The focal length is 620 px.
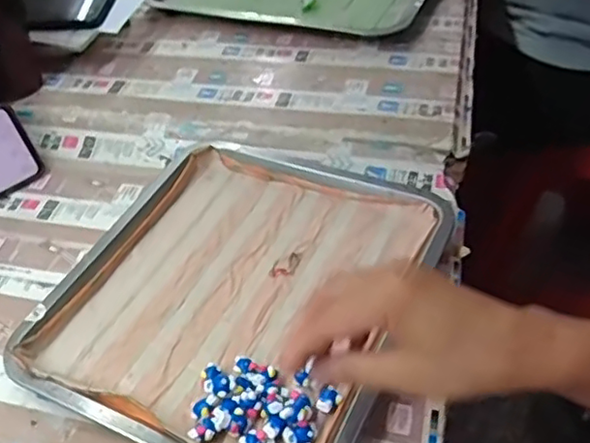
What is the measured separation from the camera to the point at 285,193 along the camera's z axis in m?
0.578

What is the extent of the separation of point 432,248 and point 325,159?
14.1 cm

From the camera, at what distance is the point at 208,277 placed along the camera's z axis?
0.511m

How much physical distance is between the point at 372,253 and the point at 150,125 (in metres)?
0.267

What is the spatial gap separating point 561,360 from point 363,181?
0.277 metres

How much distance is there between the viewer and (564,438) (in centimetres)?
38.8

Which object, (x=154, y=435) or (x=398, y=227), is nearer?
(x=154, y=435)

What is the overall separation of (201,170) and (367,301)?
1.020 ft

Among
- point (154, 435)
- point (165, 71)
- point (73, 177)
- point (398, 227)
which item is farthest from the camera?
point (165, 71)

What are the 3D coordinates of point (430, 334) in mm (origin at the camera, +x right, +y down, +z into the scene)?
(68, 59, 324)

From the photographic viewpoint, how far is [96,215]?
1.860ft

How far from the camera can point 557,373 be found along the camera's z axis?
321 millimetres

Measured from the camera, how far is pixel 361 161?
596 mm

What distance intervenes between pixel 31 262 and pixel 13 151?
0.128 m

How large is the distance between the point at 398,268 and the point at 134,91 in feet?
1.438

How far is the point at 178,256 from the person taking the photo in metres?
0.527

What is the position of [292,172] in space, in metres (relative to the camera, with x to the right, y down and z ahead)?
(-0.005, -0.044, 0.587)

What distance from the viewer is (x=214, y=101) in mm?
660

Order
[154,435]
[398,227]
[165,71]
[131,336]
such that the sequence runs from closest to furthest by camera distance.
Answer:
[154,435] < [131,336] < [398,227] < [165,71]

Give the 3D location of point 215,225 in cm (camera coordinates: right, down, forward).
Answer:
(-7.2, 0.4, 55.9)

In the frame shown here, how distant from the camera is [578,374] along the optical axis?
0.323 meters

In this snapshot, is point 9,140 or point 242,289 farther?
point 9,140
